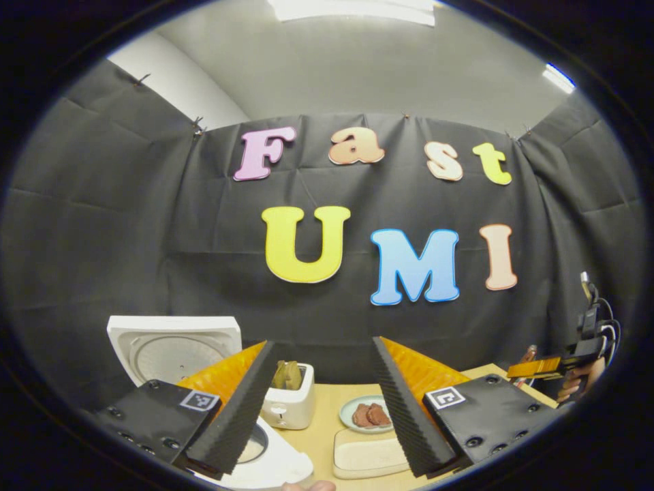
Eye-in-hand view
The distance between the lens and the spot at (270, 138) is 39 inches.
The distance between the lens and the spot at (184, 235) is 35 inches.
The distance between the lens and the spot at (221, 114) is 70 inches.
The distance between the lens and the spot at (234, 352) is 14 inches.
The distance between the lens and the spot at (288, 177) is 36 inches.
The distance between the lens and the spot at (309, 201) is 35 inches.
